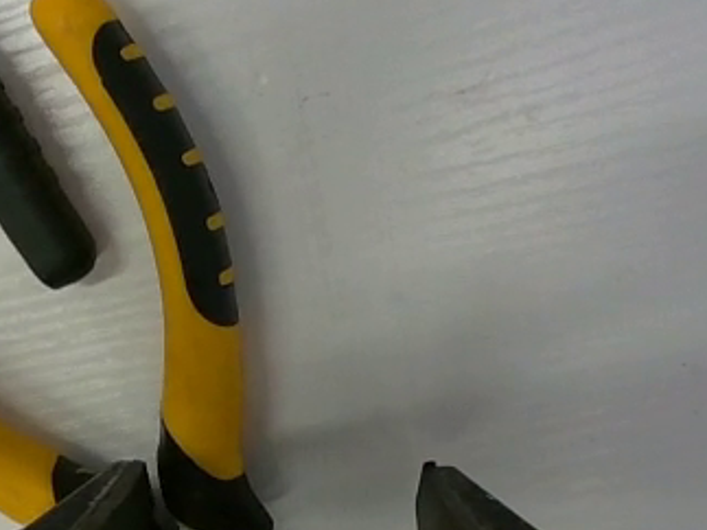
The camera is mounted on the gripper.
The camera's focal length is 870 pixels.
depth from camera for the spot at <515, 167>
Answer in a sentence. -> The distance between the lens and the spot at <515, 167> is 0.148 m.
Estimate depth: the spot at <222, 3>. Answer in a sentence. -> The range from the camera to the spot at <222, 3> is 0.144 m.
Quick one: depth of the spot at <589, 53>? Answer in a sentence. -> Seen from the camera, the spot at <589, 53> lies at a depth of 0.146 m.
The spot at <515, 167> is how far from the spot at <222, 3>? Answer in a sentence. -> The Euclidean distance from the spot at <222, 3> to the spot at <515, 167> measures 0.055 m.
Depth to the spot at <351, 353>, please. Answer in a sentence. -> From the viewpoint of this photo, the spot at <351, 353> is 0.151 m away.
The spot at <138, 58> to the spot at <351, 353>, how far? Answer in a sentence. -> The direct distance between the spot at <138, 58> and the spot at <351, 353> works out to 0.060 m.
